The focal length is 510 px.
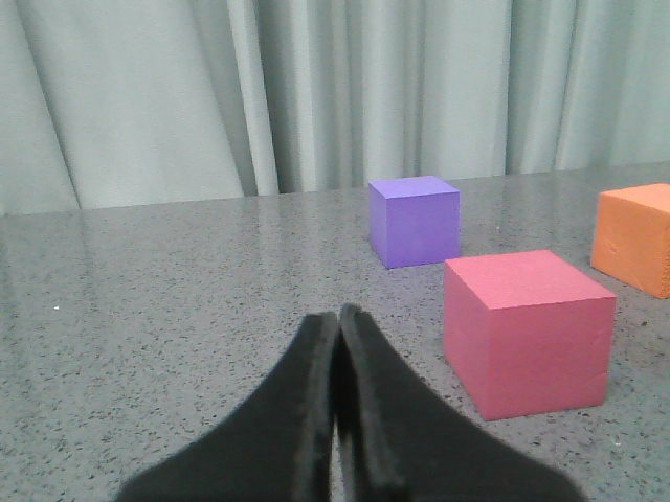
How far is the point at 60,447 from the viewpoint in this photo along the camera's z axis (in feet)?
0.788

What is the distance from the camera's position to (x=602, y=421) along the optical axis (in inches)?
9.35

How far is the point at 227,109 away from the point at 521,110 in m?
0.385

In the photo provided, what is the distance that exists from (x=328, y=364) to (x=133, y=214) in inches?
21.87

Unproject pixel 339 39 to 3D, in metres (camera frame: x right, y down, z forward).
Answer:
(0.005, -0.231, 0.632)

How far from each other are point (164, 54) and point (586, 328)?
0.527 metres

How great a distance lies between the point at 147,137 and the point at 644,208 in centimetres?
51.6

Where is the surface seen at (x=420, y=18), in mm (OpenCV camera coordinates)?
(104, -258, 637)

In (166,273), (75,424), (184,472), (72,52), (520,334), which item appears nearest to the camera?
(184,472)

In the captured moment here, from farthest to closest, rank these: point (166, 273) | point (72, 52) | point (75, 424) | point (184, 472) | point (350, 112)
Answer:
point (350, 112), point (72, 52), point (166, 273), point (75, 424), point (184, 472)

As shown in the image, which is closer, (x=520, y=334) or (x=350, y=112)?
(x=520, y=334)

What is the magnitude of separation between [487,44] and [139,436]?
579 millimetres

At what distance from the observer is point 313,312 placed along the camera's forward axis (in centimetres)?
35.1

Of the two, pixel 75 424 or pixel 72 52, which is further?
pixel 72 52

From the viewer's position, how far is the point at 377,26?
0.613 meters

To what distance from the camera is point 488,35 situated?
2.071 ft

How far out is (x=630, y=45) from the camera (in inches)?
26.59

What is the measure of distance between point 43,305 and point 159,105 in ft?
0.981

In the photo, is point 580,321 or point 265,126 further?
point 265,126

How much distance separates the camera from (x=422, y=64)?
26.04 inches

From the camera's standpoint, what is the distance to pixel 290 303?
364mm

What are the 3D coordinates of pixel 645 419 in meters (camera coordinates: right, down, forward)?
(0.142, 0.088, 0.238)

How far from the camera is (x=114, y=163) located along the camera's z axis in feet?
2.036
